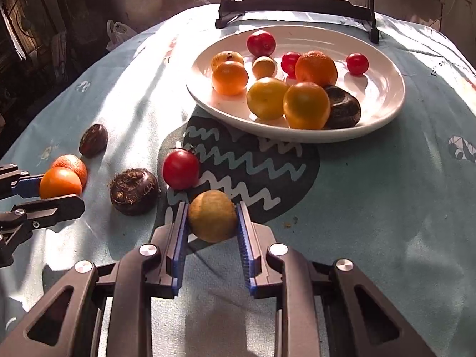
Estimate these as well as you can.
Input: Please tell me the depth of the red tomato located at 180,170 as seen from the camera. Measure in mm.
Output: 165 mm.
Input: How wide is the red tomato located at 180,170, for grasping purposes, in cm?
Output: 2.9 cm.
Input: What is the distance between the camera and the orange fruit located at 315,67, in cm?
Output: 18.3 cm.
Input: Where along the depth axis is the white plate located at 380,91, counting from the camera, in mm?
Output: 185 mm.
